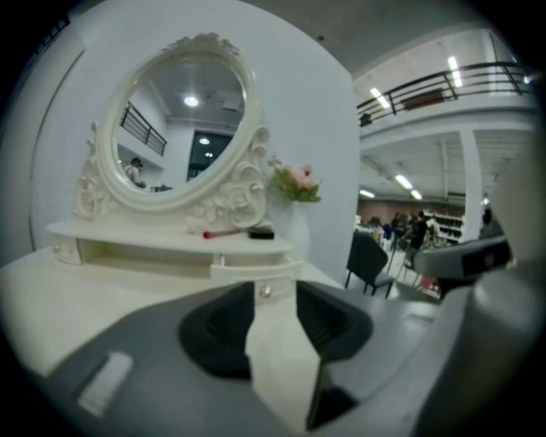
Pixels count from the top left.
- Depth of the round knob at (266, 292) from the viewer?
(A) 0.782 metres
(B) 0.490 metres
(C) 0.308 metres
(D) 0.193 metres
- D
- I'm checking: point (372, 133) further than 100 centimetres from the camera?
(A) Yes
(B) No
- A
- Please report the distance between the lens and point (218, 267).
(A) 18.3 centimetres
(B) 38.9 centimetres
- A
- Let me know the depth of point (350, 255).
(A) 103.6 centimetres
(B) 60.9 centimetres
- A
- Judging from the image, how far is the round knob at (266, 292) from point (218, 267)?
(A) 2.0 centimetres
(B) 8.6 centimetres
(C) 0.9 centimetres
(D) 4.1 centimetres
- B
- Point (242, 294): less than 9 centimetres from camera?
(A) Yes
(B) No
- A
